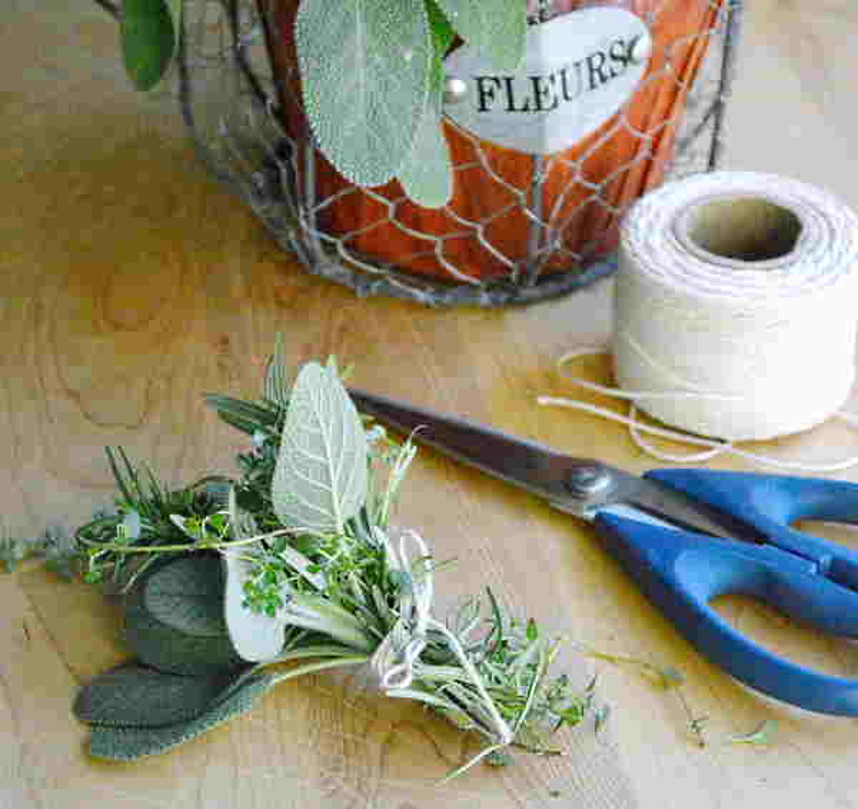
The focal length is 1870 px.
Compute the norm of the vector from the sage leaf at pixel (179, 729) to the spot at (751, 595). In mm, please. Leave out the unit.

155

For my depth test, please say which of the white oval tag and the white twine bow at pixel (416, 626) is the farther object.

white oval tag

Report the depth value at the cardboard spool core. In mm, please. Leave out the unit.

565

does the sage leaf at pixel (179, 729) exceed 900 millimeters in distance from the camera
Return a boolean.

false

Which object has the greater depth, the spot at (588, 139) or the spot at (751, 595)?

spot at (588, 139)

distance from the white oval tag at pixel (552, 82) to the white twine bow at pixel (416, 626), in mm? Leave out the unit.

181

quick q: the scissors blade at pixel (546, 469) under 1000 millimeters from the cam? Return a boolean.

true

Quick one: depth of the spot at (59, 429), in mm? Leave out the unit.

563

